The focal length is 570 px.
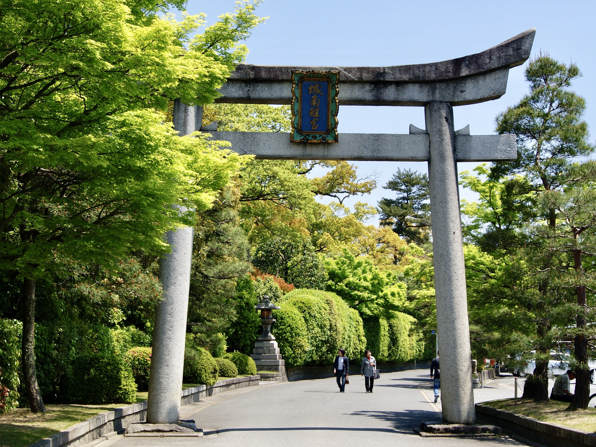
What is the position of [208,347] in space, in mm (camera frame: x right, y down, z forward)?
(-3247, 4487, 20562)

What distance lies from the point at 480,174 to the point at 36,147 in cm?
1758

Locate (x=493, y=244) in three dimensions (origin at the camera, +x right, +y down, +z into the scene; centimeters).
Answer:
(499, 53, 1446)

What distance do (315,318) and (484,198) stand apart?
13745 millimetres

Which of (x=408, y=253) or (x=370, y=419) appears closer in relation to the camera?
(x=370, y=419)

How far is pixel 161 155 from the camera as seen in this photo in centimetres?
783

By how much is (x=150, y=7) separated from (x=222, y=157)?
3022 mm

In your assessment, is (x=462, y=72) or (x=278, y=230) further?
(x=278, y=230)

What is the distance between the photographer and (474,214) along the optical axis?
71.5 ft

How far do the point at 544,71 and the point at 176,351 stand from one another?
11907mm

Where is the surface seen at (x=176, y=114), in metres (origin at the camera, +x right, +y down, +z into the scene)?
(-2.54, -2.28, 11.89)

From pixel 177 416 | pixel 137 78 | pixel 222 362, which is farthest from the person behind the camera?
pixel 222 362

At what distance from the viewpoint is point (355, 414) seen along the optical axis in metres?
15.1

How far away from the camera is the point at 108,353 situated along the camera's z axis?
13.9m

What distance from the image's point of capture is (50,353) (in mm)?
12445

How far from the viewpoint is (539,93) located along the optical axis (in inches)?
591

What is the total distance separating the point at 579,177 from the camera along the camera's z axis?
13595mm

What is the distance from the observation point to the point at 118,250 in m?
7.94

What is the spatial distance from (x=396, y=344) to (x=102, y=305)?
112 ft

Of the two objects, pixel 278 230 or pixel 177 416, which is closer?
pixel 177 416

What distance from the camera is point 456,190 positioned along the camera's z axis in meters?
12.3

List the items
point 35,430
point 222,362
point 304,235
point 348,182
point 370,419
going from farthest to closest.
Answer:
1. point 348,182
2. point 304,235
3. point 222,362
4. point 370,419
5. point 35,430

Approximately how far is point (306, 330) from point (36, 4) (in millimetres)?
25786
